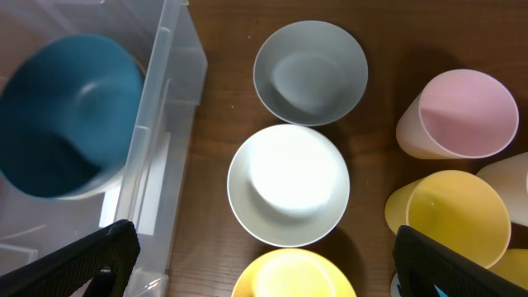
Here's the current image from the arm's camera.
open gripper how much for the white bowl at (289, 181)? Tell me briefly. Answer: The real-world width of the white bowl at (289, 181) is close to 11.9 centimeters.
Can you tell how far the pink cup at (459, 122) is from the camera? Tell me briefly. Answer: Seen from the camera, the pink cup at (459, 122) lies at a depth of 27.3 centimeters.
